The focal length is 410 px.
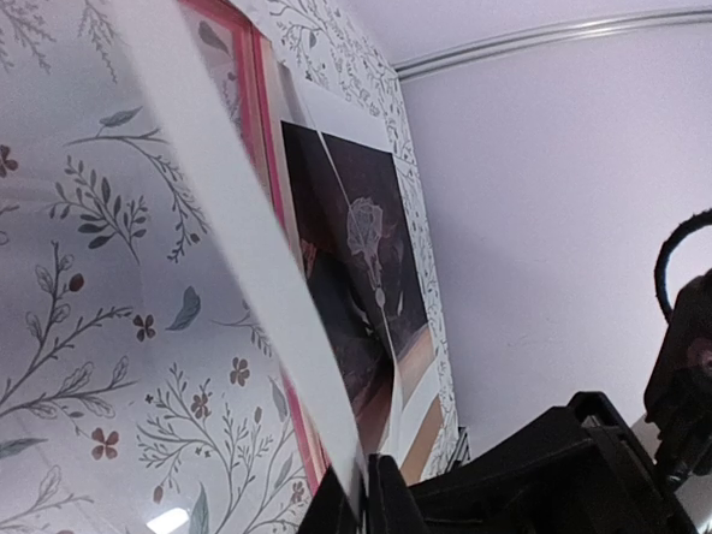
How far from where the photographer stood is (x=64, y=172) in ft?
0.441

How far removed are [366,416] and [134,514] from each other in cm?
23.7

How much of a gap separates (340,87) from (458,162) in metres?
0.381

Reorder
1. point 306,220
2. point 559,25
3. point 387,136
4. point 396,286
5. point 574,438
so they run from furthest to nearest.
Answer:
point 559,25, point 387,136, point 396,286, point 306,220, point 574,438

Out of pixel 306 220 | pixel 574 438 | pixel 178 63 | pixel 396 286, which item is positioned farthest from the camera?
pixel 396 286

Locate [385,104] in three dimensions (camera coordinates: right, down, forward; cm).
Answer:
(4.6, -25.5, 60.7)

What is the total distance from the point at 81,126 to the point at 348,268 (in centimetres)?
25.7

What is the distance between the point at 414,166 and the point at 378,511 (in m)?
0.681

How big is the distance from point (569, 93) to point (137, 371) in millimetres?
810

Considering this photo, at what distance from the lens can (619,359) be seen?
0.643 meters

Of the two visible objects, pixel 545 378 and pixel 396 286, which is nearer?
pixel 396 286

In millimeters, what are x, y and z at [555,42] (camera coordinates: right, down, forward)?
(397, -449, 669)

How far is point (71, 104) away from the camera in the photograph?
0.451ft

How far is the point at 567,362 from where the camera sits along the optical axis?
68.3 centimetres

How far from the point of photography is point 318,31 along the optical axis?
401 millimetres

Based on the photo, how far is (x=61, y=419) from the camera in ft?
0.385

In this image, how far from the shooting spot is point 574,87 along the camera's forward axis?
0.662 m

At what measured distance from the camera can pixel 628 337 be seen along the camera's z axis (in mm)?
636

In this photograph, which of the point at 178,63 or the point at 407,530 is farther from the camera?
the point at 178,63

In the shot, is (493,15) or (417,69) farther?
(417,69)

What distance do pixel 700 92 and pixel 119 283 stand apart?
93.7 cm

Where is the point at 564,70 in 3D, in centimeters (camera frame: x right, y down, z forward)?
(40.7, -38.4, 66.7)

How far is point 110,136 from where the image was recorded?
6.18 inches
